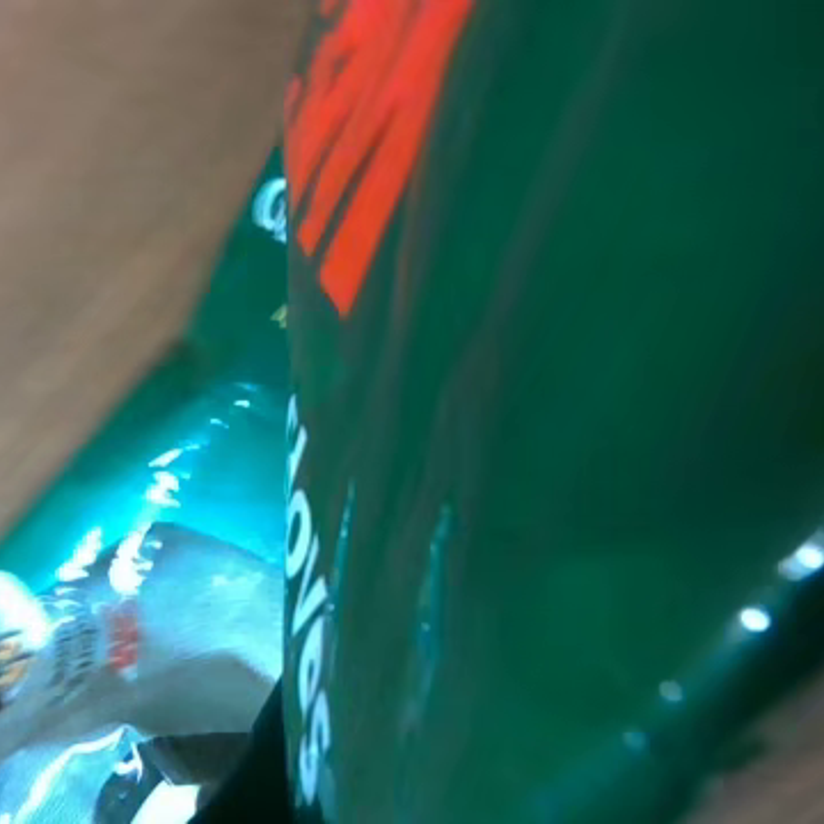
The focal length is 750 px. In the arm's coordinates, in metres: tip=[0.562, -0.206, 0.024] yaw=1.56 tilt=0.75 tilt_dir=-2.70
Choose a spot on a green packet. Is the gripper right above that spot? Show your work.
Green packet: at (65, 708)
Going straight down, the gripper lands at: (430, 658)
Gap right in the picture ≈ -0.058 m
Gap up in the picture ≈ -0.009 m
Picture right, in the arm's axes = (cos(yaw), sin(yaw)) = (cos(1.56), sin(1.56)) = (0.011, 1.000)
Picture up, in the arm's axes = (-sin(yaw), cos(yaw)) = (-1.000, 0.011)
Move = gap right × picture right + gap up × picture up = -0.058 × (0.011, 1.000) + (-0.009) × (-1.000, 0.011) = (0.008, -0.058) m
Target = tip + move = (0.562, -0.206) + (0.008, -0.058) = (0.570, -0.264) m
Length of the move = √(0.008² + (-0.058)²) = 0.059 m
Lined up (within 0.02 m)? 0.059 ≥ 0.02, so no
